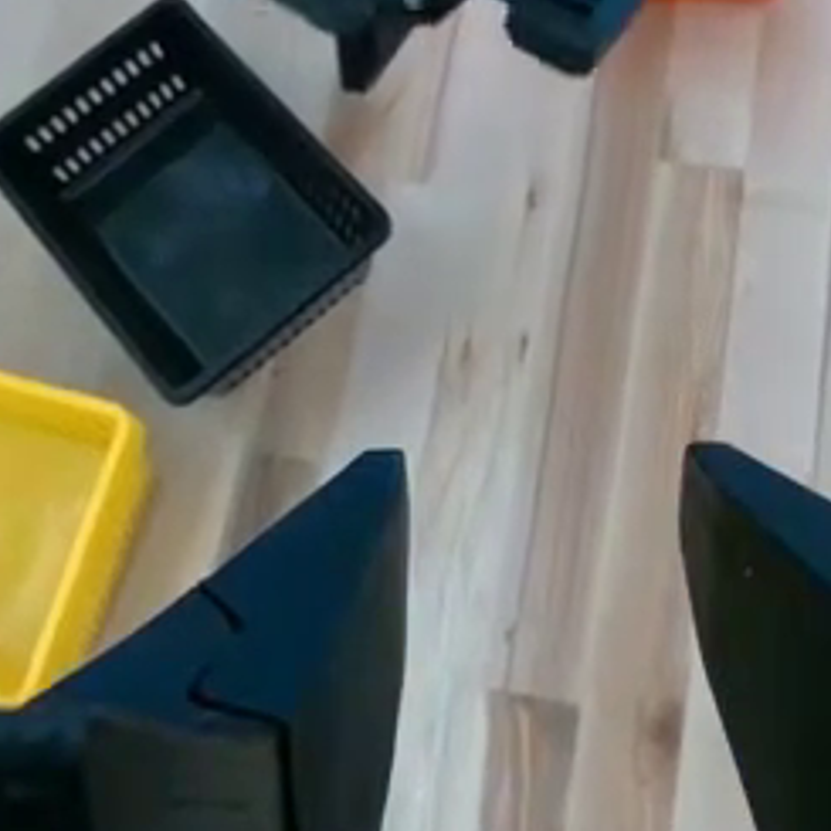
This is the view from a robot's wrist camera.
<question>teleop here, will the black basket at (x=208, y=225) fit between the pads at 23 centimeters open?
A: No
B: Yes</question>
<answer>B</answer>
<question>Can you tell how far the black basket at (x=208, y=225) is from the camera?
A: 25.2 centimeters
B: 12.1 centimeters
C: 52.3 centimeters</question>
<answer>C</answer>
